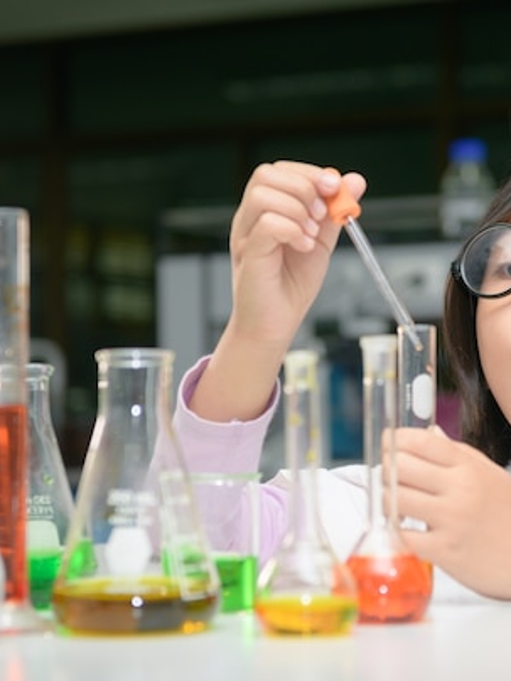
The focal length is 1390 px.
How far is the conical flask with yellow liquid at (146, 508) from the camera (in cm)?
72.0
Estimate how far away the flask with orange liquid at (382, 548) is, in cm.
76.1
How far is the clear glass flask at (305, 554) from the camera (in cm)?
71.9
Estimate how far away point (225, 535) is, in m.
0.869
